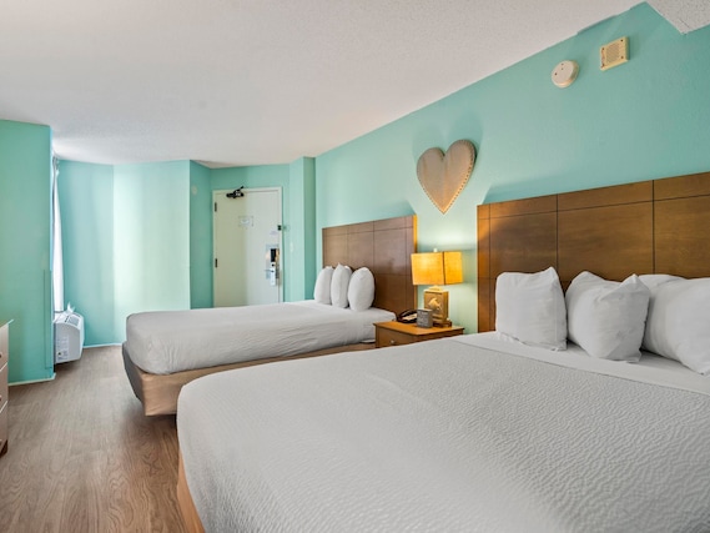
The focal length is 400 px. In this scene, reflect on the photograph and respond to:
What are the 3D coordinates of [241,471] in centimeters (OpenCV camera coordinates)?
(-27, 48, 93)

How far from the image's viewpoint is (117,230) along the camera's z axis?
5236 mm

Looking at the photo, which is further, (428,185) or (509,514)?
(428,185)

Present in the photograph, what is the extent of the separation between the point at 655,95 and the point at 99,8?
285 centimetres

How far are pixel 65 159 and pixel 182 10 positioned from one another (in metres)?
3.99

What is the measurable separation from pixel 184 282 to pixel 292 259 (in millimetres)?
1453

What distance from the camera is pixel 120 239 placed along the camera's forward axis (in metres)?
5.23

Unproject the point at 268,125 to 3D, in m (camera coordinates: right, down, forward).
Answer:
(-0.84, -1.37, 3.84)

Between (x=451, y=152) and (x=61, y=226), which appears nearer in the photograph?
(x=451, y=152)

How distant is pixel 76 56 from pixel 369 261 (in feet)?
8.99

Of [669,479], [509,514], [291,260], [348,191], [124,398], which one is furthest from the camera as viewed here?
[291,260]

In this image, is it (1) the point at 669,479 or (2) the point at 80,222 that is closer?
(1) the point at 669,479

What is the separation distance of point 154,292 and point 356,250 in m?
2.91

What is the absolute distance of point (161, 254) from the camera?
5.21 meters

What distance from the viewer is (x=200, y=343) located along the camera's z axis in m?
2.71

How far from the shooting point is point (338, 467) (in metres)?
0.84

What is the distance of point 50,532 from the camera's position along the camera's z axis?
66.2 inches

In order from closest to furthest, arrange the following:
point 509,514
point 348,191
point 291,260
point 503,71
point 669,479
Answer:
point 509,514, point 669,479, point 503,71, point 348,191, point 291,260

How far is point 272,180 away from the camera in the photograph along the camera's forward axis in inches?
216

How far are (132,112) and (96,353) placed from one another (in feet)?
10.2

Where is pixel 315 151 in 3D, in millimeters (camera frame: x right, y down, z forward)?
(-489, -1405, 4829)

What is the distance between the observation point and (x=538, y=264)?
2.47 meters

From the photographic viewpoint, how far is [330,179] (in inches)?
189
